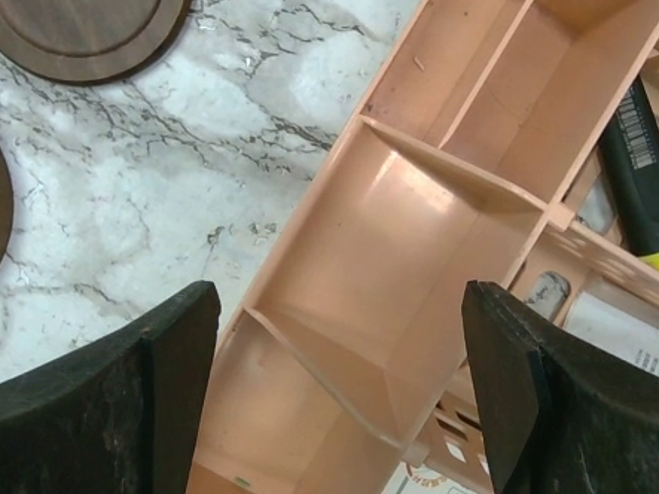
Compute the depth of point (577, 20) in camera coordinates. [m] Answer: Approximately 0.223m.
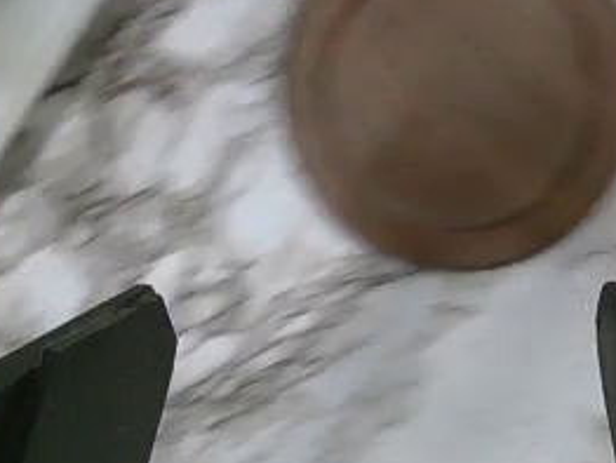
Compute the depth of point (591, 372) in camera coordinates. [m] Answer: Approximately 0.230m.
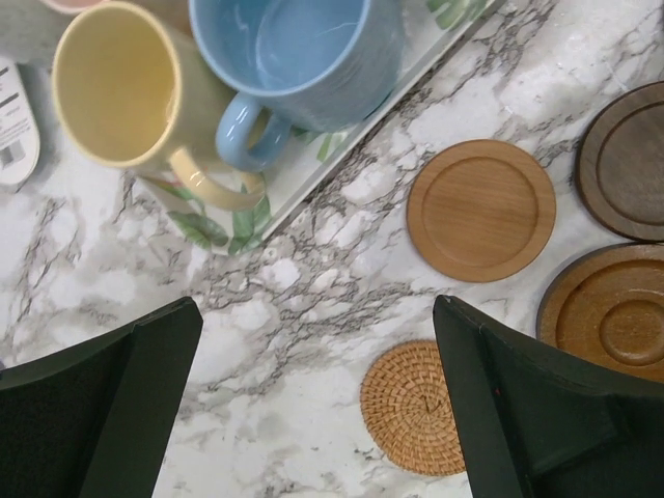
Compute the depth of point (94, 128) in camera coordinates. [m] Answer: Approximately 0.228m.
